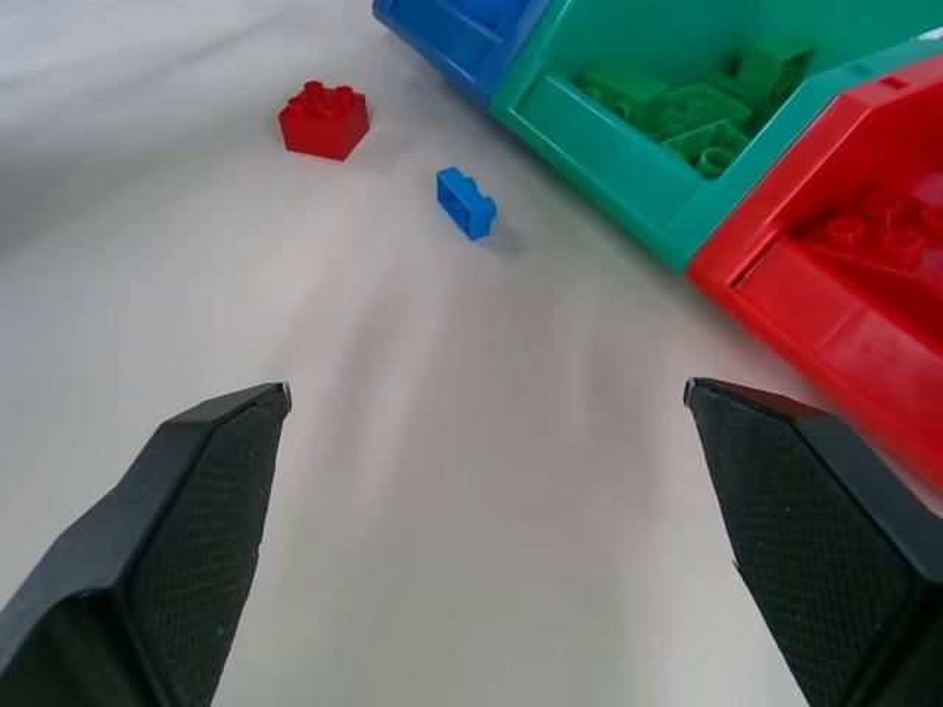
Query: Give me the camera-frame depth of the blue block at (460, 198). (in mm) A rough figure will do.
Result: ~232 millimetres
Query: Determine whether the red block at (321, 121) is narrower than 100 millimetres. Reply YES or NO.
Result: YES
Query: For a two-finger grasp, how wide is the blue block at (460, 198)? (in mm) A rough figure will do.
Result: ~16 millimetres
